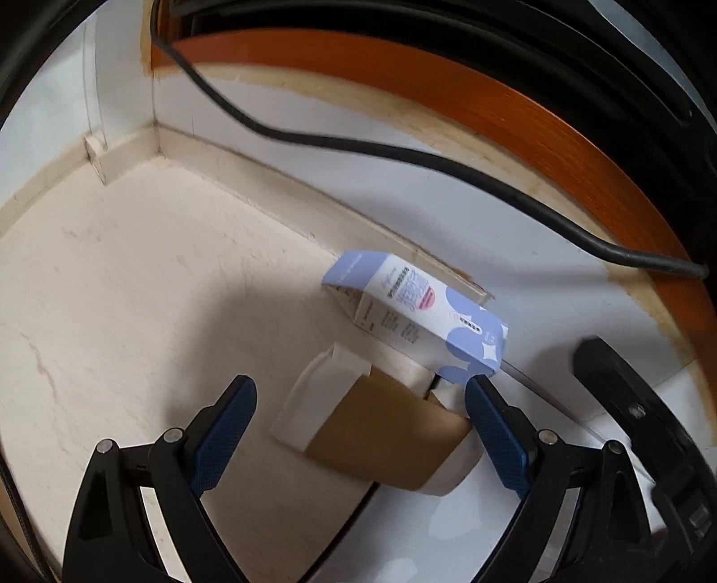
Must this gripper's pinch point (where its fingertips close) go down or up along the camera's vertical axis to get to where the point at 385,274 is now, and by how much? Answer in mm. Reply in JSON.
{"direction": "up", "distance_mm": 49}

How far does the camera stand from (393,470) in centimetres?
10.2

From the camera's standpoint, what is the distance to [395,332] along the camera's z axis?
0.150 metres

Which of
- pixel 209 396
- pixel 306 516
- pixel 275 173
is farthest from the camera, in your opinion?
pixel 275 173

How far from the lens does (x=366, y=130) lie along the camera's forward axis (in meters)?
0.120

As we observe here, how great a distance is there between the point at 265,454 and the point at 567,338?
0.179m

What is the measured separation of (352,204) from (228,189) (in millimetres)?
131

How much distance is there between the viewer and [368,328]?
16.3 cm

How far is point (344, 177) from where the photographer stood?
152 mm

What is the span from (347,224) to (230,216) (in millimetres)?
101

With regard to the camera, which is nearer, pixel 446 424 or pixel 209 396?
pixel 446 424

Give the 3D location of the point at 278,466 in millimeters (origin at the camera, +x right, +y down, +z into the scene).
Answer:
(-38, 79, 114)

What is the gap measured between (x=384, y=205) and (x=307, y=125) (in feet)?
0.216

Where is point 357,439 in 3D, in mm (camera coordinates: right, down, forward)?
(0, 57, 105)

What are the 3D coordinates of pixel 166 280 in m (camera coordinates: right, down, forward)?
(-0.130, -0.015, 0.156)

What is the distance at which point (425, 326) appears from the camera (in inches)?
5.22

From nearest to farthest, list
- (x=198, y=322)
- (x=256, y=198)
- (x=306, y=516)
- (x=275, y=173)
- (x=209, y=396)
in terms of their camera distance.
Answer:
(x=306, y=516), (x=209, y=396), (x=198, y=322), (x=275, y=173), (x=256, y=198)

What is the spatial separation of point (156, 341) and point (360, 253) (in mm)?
133

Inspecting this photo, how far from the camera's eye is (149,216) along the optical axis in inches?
7.26

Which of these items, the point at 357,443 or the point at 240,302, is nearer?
the point at 357,443

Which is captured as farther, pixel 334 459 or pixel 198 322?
pixel 198 322

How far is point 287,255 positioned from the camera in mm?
187

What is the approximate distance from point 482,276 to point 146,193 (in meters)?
0.301

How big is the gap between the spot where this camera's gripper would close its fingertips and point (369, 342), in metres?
0.035

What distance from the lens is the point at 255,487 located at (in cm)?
10.4

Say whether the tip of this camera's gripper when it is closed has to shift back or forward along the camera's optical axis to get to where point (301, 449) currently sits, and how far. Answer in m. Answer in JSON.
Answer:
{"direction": "back", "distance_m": 0.023}

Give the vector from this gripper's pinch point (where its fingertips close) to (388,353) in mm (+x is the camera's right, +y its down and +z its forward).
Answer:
(19, -5, 31)
